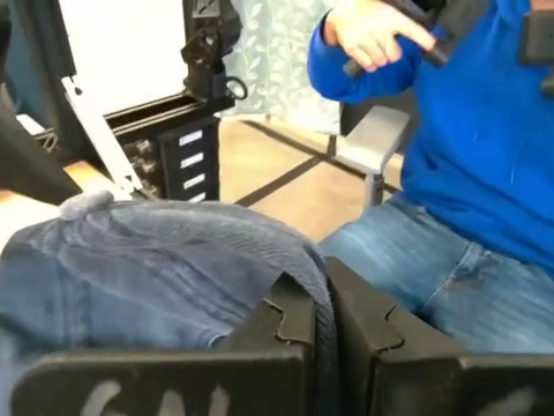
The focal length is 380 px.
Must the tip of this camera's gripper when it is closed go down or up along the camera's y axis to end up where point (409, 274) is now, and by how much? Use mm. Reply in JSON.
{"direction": "down", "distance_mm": 93}

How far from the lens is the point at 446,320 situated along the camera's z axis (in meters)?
0.58

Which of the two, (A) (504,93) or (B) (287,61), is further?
(B) (287,61)

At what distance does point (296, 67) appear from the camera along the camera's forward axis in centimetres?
226.8

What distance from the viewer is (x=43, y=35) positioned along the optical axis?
43.8 cm

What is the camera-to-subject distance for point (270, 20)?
7.238ft

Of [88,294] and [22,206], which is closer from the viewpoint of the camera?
[88,294]

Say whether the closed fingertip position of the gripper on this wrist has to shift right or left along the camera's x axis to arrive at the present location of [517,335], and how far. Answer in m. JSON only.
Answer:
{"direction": "right", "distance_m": 0.346}

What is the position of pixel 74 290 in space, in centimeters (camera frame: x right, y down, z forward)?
(-6.5, 2.6, 12.1)

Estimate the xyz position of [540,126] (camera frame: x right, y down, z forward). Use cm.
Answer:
(41.1, -12.7, 56.2)

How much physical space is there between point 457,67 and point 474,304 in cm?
38.8

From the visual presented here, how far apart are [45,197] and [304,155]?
2066 mm

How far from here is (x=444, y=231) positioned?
2.171 feet

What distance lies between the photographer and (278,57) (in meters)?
2.30

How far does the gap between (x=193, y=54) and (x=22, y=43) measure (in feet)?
0.77

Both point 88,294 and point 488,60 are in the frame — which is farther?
point 488,60

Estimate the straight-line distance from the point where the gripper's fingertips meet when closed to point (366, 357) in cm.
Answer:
4.6

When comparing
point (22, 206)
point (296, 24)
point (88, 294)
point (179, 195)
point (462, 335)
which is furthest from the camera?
point (296, 24)

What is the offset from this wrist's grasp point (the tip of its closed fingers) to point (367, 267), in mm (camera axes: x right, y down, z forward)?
(143, 83, 532)

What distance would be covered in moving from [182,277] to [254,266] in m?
0.02

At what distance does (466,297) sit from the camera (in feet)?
1.92

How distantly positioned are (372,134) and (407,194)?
0.15m

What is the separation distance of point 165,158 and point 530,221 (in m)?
0.60

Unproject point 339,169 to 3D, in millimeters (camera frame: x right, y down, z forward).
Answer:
(358, -218, 2105)

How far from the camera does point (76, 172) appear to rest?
0.50 meters

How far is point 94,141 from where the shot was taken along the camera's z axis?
0.47m

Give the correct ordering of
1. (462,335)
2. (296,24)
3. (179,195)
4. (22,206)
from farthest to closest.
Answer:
1. (296,24)
2. (179,195)
3. (462,335)
4. (22,206)
